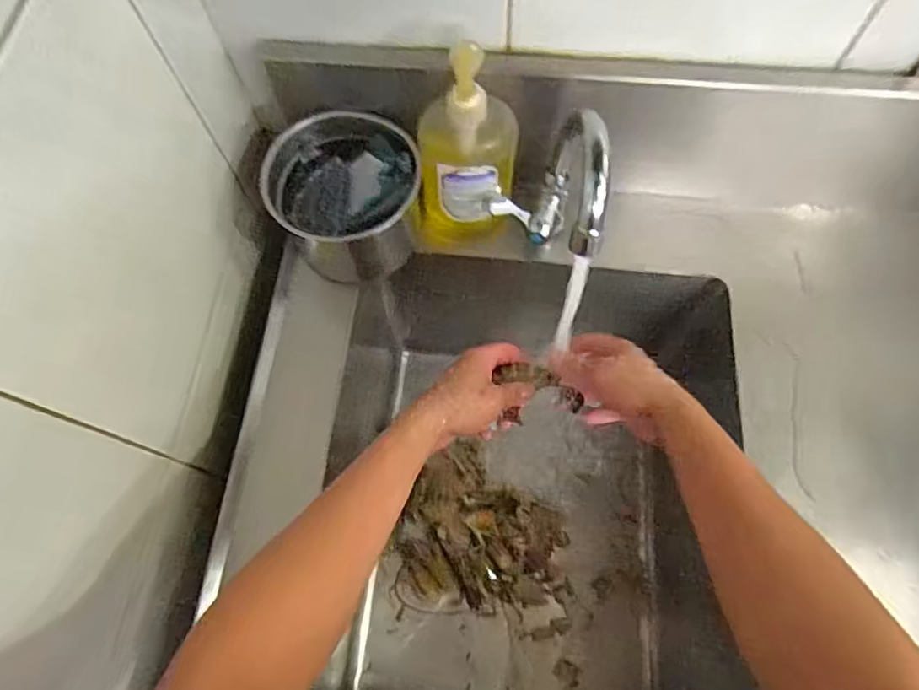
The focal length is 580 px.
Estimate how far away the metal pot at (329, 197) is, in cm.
62.1
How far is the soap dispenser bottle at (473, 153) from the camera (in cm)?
57.6
